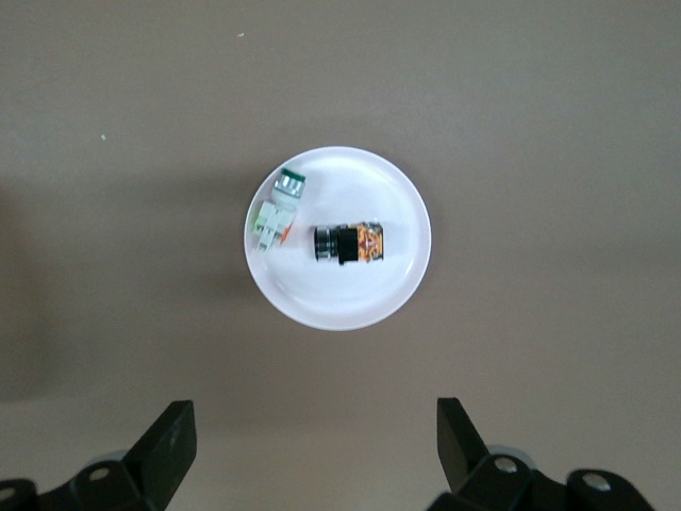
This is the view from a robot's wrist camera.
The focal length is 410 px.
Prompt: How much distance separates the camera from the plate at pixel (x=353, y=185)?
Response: about 0.408 metres

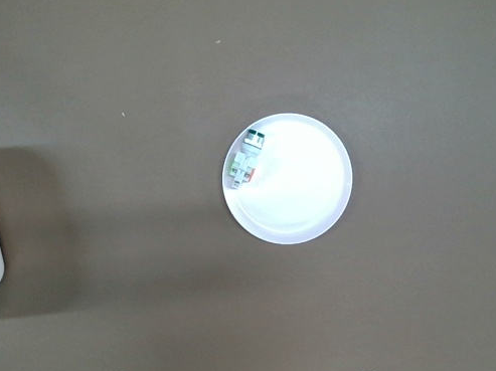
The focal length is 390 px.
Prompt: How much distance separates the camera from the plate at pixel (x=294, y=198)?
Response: about 0.573 metres

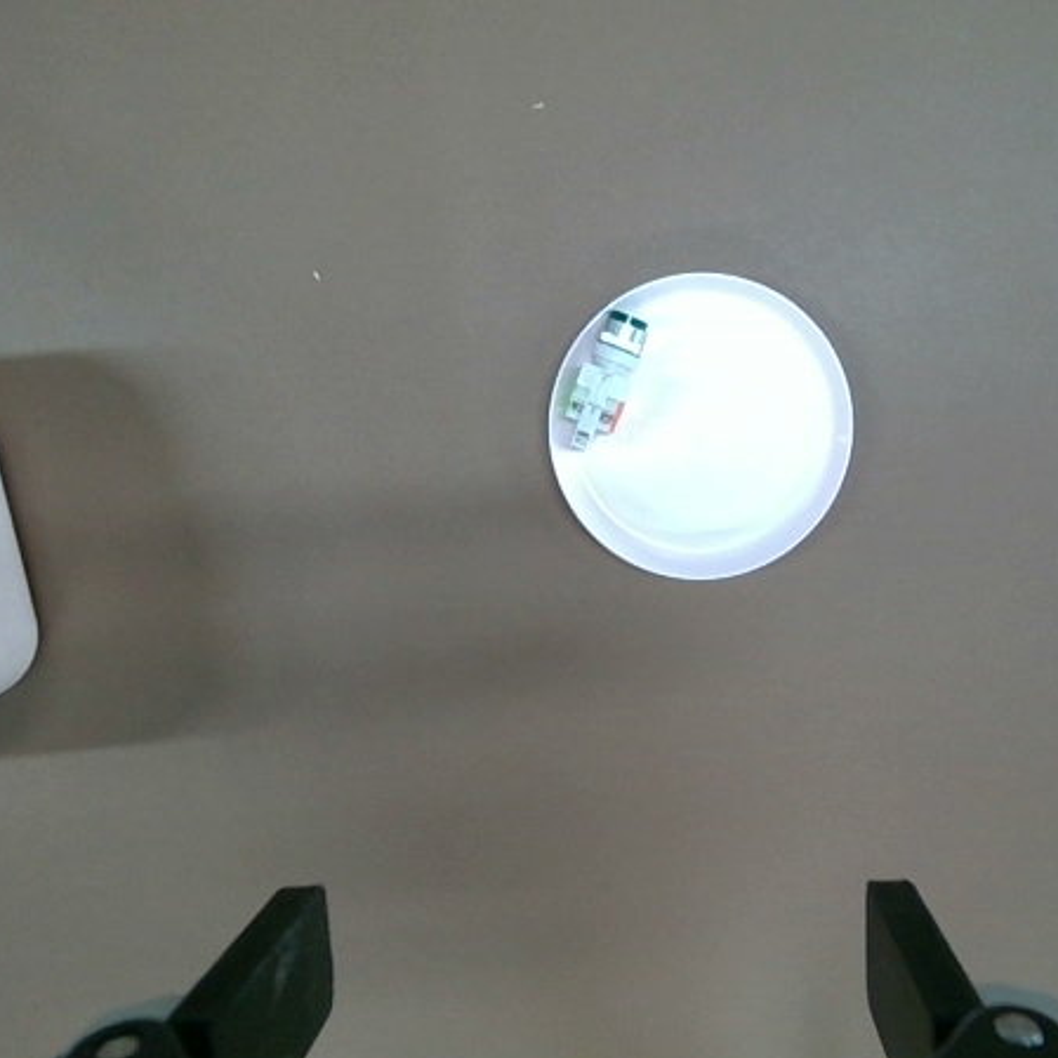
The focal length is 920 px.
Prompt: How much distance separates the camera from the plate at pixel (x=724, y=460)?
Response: about 0.571 metres

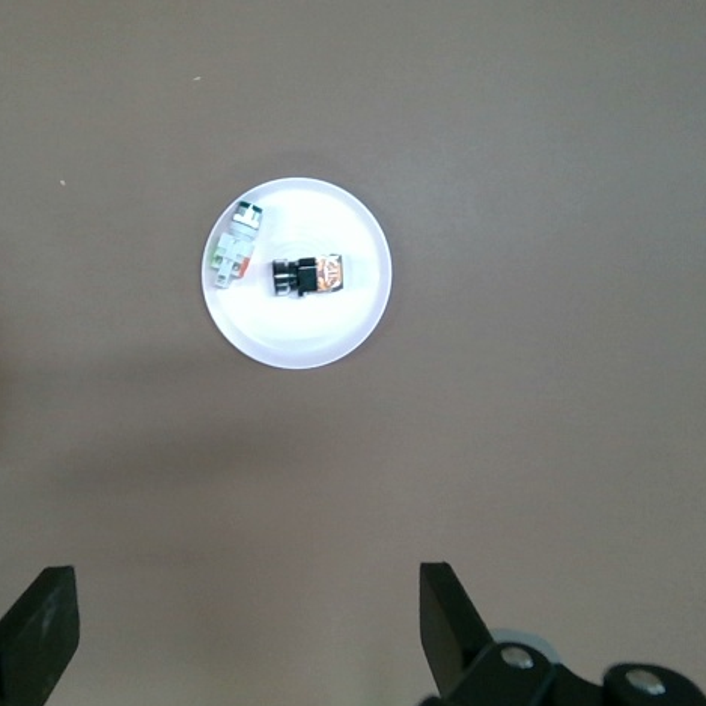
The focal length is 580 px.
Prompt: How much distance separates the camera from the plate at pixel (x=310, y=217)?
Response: about 0.573 metres

